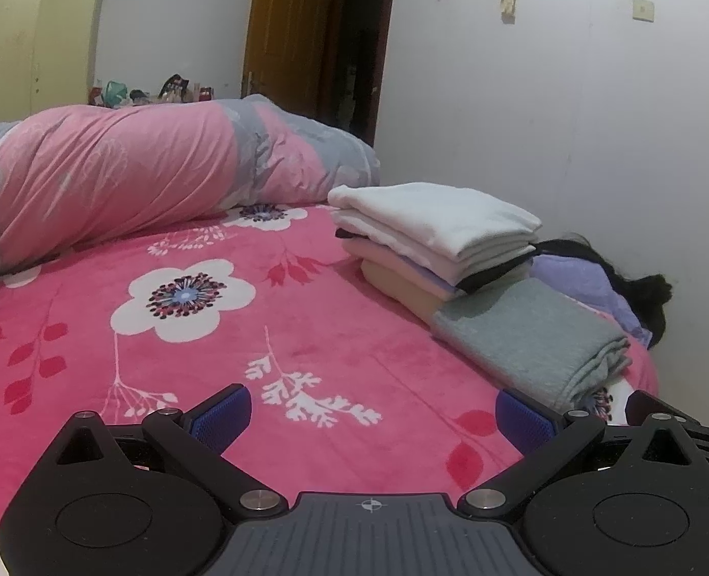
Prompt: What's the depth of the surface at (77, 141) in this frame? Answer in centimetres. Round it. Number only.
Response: 55

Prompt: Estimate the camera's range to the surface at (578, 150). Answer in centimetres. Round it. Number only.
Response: 114

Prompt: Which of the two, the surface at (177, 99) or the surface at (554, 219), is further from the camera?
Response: surface at (177, 99)

